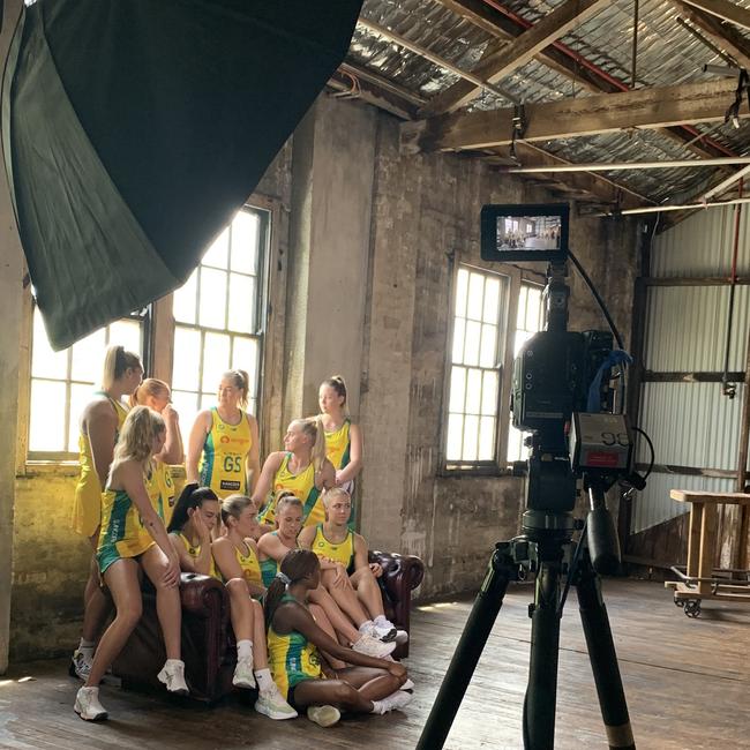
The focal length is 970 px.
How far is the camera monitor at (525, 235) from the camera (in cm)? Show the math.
Edges: (479, 232), (569, 232)
Physical size: about 22.0 cm
Size in the image = 569 - 479 = 90 px
Depth = focal length * physical size / size in the image = 970 * 22.0 / 90 = 237.1 cm
